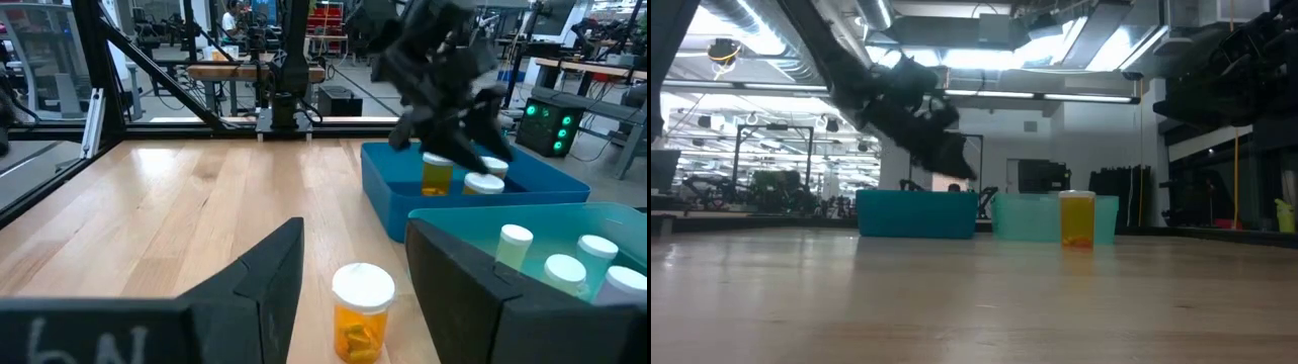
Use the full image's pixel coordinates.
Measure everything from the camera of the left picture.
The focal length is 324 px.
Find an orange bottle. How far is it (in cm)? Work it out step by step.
Pixel: (436, 174)
Opposite edges: (421, 173), (451, 175)
Apparent size = sqrt((451 - 421)^2 + (175 - 173)^2) = 30 px
Actual size: about 4.1 cm
Depth = focal length * actual size / apparent size = 324 * 4.1 / 30 = 44.3 cm
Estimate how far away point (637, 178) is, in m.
2.304
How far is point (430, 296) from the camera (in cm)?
8.5
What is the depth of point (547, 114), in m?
2.521
